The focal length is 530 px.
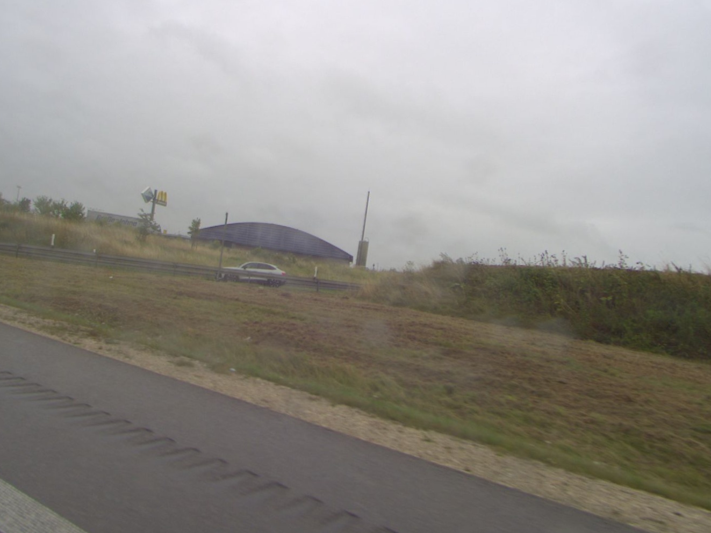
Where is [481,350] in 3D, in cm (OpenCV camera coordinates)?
(294, 189, 1271)

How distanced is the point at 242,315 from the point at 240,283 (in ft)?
44.6

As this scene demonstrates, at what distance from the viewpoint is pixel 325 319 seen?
15366 millimetres

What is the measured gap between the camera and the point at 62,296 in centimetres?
1382

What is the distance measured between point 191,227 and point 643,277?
5488 cm

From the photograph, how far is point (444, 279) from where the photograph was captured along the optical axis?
87.0ft

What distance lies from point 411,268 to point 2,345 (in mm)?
24045

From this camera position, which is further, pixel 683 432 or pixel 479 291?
pixel 479 291

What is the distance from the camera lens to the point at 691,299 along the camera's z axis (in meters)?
21.9

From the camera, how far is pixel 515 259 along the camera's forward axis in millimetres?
26035

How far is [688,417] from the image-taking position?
8.06 metres

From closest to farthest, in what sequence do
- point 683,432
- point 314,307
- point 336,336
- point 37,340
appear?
point 37,340 < point 683,432 < point 336,336 < point 314,307

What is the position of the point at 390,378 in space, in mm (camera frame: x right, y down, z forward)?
(579, 1816, 8982)

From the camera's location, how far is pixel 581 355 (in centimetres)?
1408

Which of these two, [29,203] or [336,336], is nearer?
[336,336]

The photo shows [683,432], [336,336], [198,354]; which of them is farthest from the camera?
[336,336]

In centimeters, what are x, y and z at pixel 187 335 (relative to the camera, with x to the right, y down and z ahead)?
(-355, 140, 1095)

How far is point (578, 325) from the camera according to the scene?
2146 cm

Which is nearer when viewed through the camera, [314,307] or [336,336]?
[336,336]

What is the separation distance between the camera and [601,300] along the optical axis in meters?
23.0

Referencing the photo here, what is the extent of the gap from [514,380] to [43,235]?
4137 cm

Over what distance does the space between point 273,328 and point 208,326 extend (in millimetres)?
1458

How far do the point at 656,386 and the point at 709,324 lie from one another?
498 inches
